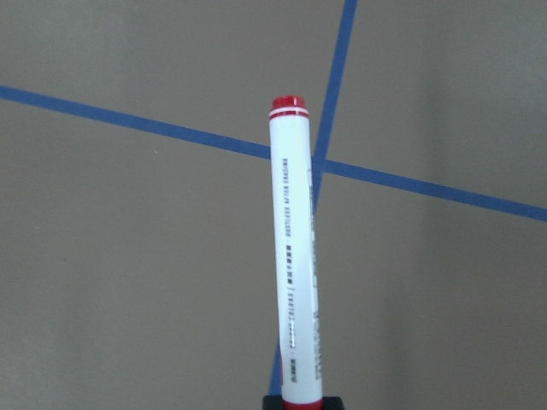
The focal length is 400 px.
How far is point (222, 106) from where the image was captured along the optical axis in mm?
311

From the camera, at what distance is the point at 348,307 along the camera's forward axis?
298 millimetres

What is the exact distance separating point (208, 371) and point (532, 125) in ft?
1.027

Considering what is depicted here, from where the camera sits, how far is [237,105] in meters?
0.311

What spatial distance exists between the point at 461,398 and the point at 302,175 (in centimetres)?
25.6

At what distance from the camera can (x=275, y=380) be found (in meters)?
0.292

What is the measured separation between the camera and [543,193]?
305 mm

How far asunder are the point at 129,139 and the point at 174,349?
0.537 ft

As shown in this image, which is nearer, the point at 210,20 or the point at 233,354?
the point at 233,354

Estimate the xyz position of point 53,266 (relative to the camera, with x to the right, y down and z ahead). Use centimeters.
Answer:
(-16.6, 4.6, 30.0)

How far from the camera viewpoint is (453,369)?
294 mm

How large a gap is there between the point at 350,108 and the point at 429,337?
184mm

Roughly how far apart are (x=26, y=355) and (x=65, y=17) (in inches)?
10.39

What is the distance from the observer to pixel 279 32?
316 millimetres

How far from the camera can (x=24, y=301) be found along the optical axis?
29.7cm

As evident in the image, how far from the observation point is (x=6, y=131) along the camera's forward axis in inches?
12.14

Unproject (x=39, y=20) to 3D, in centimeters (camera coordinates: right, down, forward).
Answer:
(-18.7, -14.9, 31.6)

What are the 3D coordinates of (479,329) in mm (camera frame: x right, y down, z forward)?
(155, 92, 297)

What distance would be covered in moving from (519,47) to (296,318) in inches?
12.29
